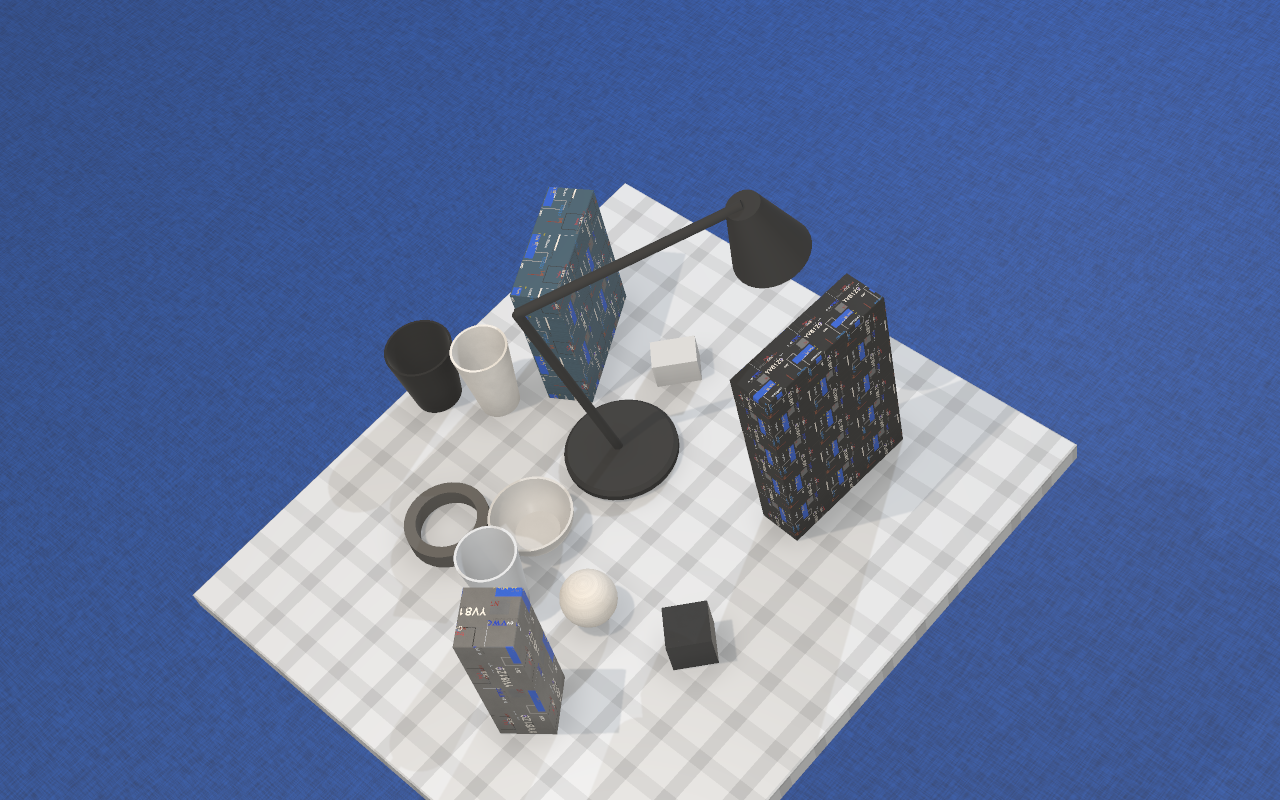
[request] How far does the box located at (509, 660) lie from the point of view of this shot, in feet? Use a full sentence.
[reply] From the look of it, the box located at (509, 660) is 6.6 feet from the camera.
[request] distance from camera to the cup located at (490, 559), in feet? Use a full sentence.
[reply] The cup located at (490, 559) has a depth from the camera of 7.3 feet.
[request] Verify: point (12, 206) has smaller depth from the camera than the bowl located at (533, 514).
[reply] no
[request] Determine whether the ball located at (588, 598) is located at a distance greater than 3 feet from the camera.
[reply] yes
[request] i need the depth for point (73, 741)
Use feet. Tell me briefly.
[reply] The distance between the lens and point (73, 741) is 9.9 feet.
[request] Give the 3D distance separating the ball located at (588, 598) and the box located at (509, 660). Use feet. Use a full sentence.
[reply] The ball located at (588, 598) and the box located at (509, 660) sit about 0.6 feet from each other.
